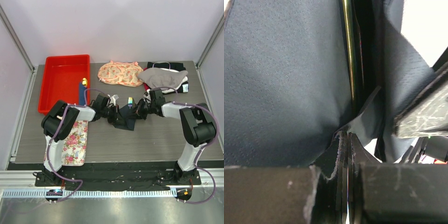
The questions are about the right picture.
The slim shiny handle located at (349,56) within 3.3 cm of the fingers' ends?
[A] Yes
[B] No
B

